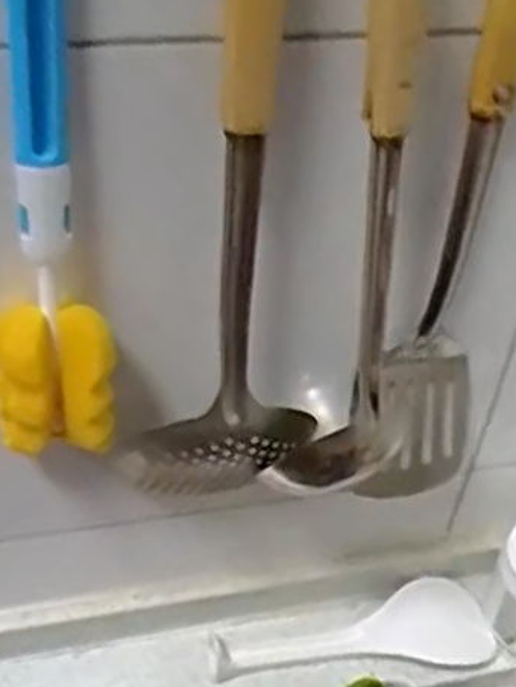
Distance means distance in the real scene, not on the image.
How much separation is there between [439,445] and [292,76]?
27.2 centimetres

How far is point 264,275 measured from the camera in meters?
0.488

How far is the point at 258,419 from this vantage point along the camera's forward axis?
52.1cm

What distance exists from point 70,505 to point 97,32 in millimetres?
285

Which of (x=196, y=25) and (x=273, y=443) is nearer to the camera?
(x=196, y=25)

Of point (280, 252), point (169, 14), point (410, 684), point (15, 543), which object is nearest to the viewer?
point (169, 14)

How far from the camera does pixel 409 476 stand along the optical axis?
631 millimetres

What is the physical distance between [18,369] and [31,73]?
0.456ft

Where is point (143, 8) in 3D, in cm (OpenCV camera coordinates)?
(-4.6, -13.5, 42.3)

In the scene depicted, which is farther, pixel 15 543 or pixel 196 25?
pixel 15 543

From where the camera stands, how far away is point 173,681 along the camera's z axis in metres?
0.655

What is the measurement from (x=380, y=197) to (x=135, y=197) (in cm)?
10.9

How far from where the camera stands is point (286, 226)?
0.488 m

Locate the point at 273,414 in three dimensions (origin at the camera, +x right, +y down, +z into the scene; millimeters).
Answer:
(8, 37, 529)

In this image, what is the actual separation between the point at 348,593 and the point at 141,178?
37.0 centimetres

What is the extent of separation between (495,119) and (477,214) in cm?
5.8

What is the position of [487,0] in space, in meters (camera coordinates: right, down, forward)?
(0.098, -0.146, 0.449)

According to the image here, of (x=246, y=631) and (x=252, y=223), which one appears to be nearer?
(x=252, y=223)

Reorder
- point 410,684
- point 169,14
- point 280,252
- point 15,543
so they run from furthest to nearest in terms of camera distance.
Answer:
point 410,684 > point 15,543 > point 280,252 > point 169,14

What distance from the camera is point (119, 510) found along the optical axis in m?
0.607

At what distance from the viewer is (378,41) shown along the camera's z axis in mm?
416

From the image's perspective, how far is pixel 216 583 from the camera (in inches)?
26.22

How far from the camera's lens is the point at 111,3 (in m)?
0.408
